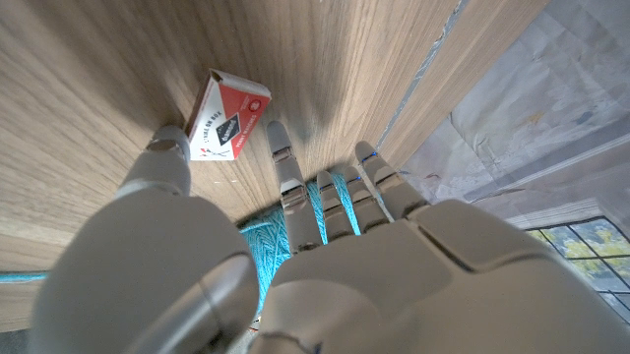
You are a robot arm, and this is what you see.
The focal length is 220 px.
How far away from the viewer does the spot at (118, 88) sit, in cm? Format: JSON
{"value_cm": 9.6}
The spot at (408, 88) or the spot at (505, 173), which one's closer? Format: JSON
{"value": "spot at (408, 88)"}
What is the depth value of the spot at (316, 143), in cm? Format: JSON
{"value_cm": 24.5}
